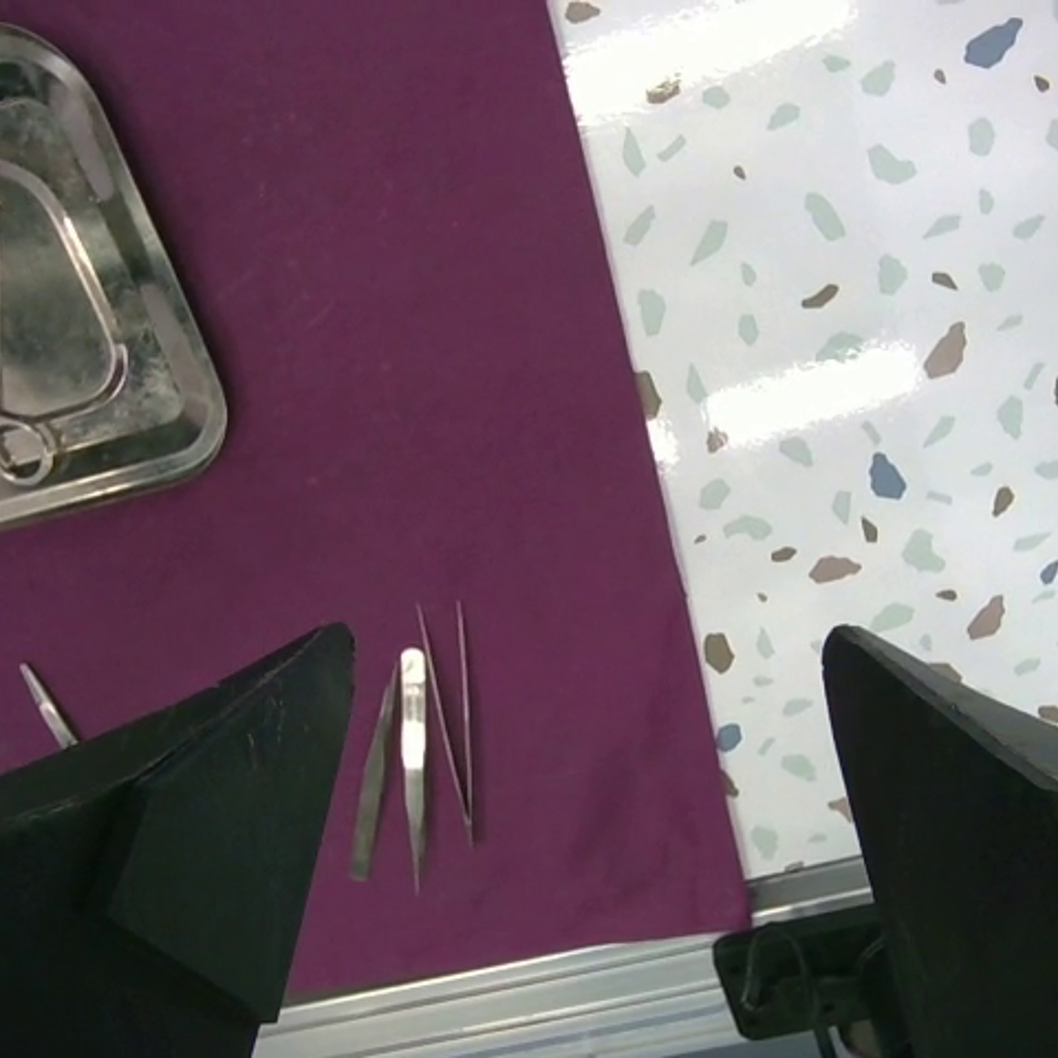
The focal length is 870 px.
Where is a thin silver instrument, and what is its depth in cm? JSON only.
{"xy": [373, 772], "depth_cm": 40.5}
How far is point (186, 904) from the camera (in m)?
0.089
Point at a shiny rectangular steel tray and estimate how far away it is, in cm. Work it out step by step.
Pixel: (84, 397)
Endpoints: (48, 47), (48, 512)
Span in pixels = 512 - 47 = 465 px
Real span ≈ 17.3 cm
Depth = focal length · real span / span in pixels = 870 · 17.3 / 465 = 32.4 cm
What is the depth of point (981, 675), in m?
0.383
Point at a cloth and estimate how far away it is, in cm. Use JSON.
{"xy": [360, 170], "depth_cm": 30.7}
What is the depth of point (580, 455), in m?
0.346
